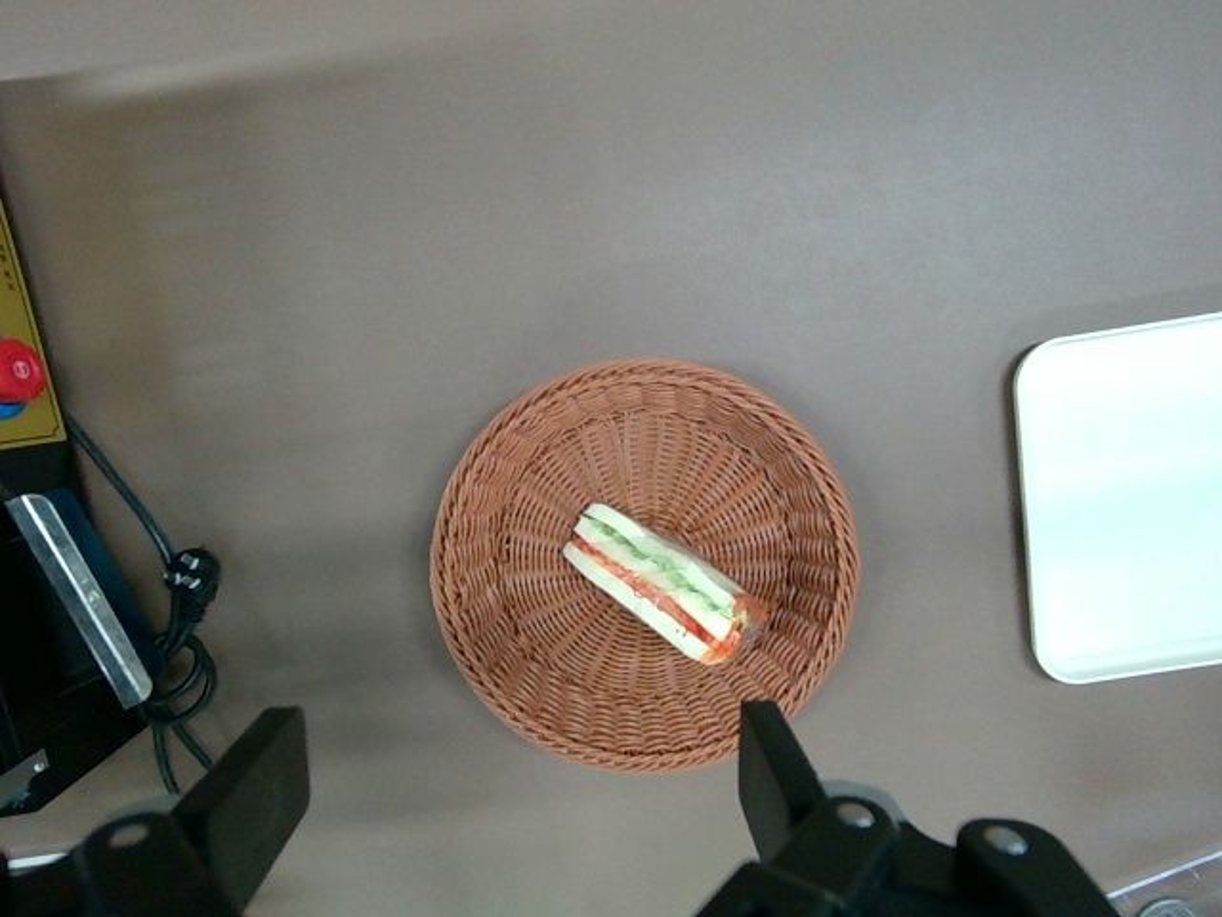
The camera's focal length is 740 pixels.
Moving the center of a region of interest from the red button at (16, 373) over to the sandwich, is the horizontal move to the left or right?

right

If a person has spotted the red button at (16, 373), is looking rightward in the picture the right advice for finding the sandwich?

yes

